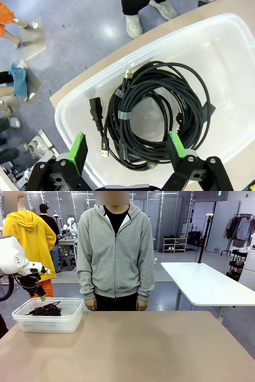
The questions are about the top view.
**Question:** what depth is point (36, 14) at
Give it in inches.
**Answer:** 43 in

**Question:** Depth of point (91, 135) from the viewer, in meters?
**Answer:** 0.26 m

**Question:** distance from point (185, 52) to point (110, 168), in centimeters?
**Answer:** 26 cm

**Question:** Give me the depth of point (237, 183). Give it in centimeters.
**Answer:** 32 cm

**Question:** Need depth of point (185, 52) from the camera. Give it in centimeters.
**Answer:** 26 cm

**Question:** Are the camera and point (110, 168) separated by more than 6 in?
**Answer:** Yes

